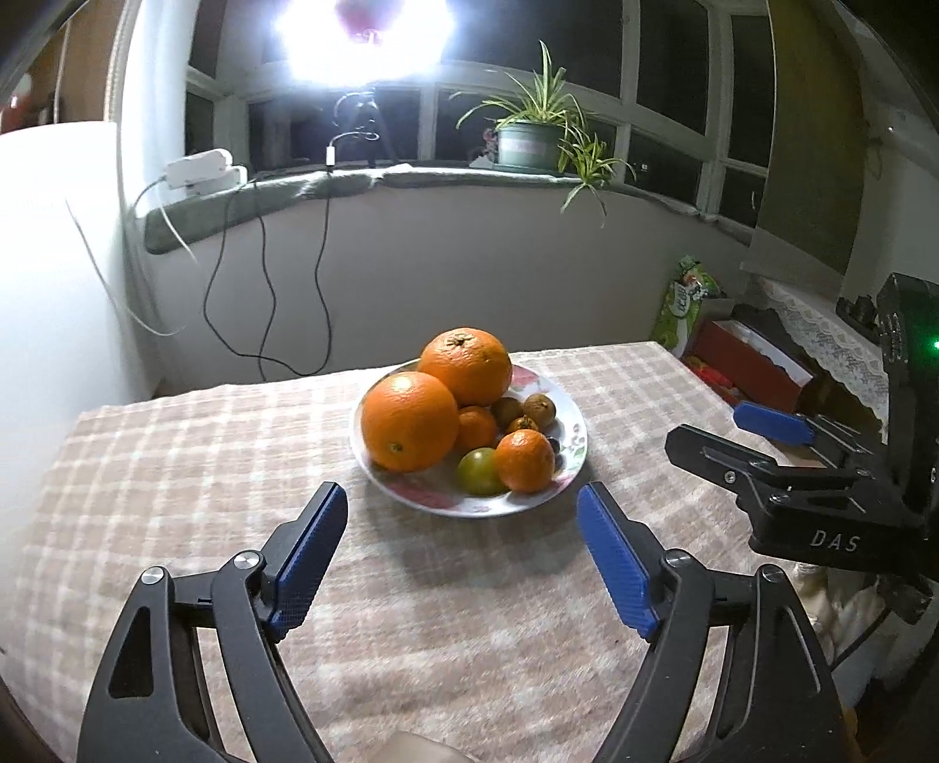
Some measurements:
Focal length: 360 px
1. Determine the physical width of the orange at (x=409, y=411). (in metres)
0.061 metres
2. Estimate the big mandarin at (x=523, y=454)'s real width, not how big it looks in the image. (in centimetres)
3.6 centimetres
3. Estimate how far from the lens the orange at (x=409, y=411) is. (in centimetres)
20.7 centimetres
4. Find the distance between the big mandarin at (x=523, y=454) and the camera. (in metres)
0.207 metres
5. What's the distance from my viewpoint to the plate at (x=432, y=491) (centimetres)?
22.3 centimetres
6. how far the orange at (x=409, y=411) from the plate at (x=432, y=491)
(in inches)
2.2 inches
